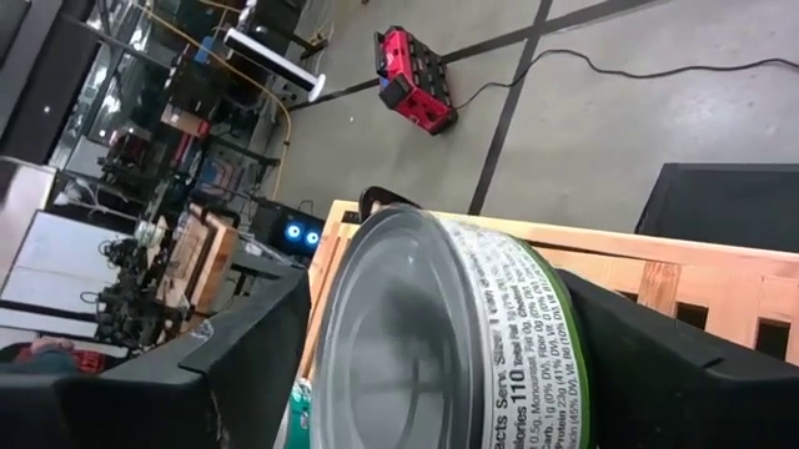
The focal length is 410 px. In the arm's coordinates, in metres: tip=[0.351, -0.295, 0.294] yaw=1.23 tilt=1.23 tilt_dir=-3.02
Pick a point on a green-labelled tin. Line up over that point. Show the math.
Green-labelled tin: pixel (425, 337)
Spot straight below the gripper: (437, 292)
Error right in the picture: about 0.005 m (as if seen from straight overhead; perspective puts the point's pixel left of the landing spot)
Error up in the picture: about -0.017 m
Picture right, in the arm's axes = (cos(yaw), sin(yaw)) = (cos(1.23), sin(1.23)) = (0.334, 0.942)
Picture up, in the arm's axes = (-sin(yaw), cos(yaw)) = (-0.942, 0.334)
Move = error right * picture right + error up * picture up = 0.005 * (0.334, 0.942) + (-0.017) * (-0.942, 0.334) = (0.018, -0.001) m
Target = tip + move = (0.351, -0.295) + (0.018, -0.001) = (0.369, -0.296) m
Distance to move = sqrt(0.018^2 + (-0.001)^2) = 0.018 m
Lined up before moving (within 0.02 m)? 0.018 < 0.02, so yes
